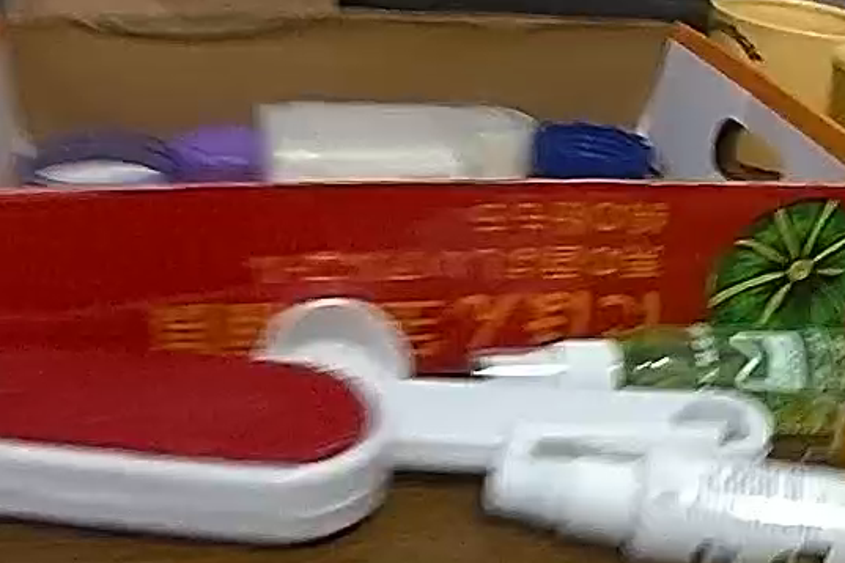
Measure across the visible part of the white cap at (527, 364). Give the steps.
Actual span ~ 4.3 cm
Endpoints: (474, 364), (620, 364)
Span in the image = 620 - 474 = 146 px
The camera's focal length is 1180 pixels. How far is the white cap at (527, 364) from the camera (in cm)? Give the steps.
Depth = focal length * actual span / span in the image = 1180 * 4.3 / 146 = 34.8 cm
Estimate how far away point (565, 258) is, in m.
0.353
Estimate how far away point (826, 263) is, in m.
0.371
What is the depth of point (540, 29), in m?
0.549
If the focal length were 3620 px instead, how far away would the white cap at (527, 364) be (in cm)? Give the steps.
Depth = focal length * actual span / span in the image = 3620 * 4.3 / 146 = 106.6 cm
